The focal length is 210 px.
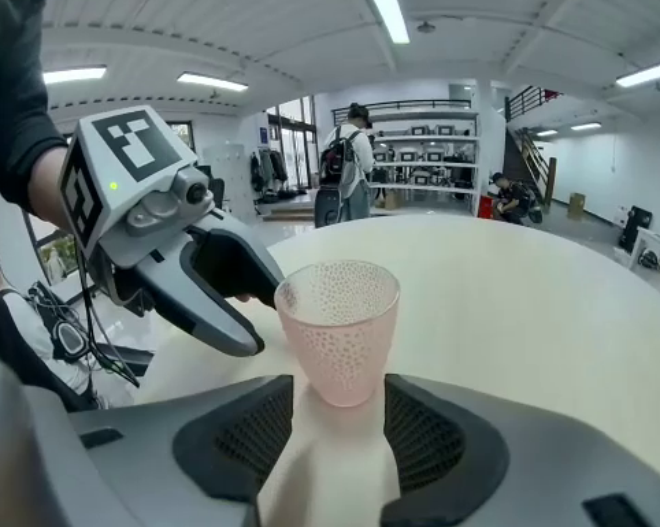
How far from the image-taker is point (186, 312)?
0.120 metres

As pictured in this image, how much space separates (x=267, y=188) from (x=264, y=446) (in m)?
5.806

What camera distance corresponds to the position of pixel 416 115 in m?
2.714

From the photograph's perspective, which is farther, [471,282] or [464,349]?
[471,282]

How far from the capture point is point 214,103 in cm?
348.5

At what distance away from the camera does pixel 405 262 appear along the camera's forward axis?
40.6 centimetres

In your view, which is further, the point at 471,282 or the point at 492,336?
the point at 471,282

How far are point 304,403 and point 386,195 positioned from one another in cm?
379.0

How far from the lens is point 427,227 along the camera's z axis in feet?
1.896

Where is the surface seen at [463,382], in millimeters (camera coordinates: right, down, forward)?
(129, 115, 161)

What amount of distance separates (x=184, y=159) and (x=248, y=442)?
0.634 feet

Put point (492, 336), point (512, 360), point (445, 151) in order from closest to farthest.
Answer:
1. point (512, 360)
2. point (492, 336)
3. point (445, 151)

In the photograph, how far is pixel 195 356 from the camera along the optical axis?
22.0 centimetres

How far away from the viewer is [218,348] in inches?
5.22

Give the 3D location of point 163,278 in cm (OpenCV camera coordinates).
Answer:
(-11.1, 0.9, 11.8)

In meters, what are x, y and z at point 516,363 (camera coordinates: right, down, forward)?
(0.201, 0.107, 0.162)

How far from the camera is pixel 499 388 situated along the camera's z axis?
0.144 metres

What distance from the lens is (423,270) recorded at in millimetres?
369

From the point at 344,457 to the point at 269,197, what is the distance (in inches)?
223.49

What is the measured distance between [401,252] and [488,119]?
3.877m

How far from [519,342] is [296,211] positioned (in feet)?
13.583

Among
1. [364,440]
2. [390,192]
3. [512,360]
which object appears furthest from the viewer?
[390,192]

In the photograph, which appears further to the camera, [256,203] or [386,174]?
[256,203]
